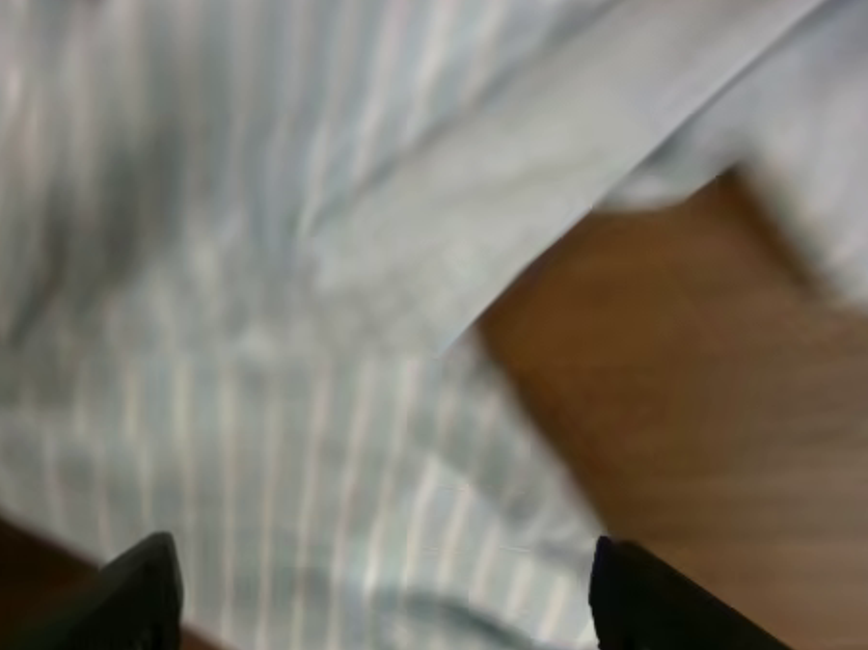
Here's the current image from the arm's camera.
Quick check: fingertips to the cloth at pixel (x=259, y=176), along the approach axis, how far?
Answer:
Around 76 millimetres to go.
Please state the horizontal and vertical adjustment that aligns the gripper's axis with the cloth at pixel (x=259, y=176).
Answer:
Go 33 millimetres left and 44 millimetres up.
